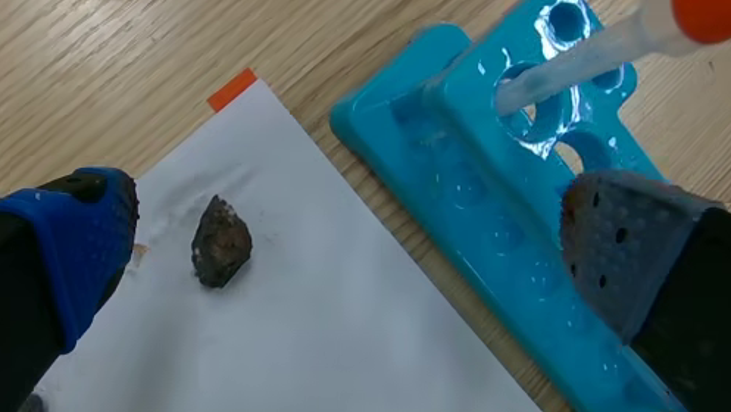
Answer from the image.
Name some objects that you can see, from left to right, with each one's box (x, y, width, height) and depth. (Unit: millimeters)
dark brown rock: [191, 196, 62, 92]; 180 mm
orange tape strip: [207, 68, 50, 44]; 202 mm

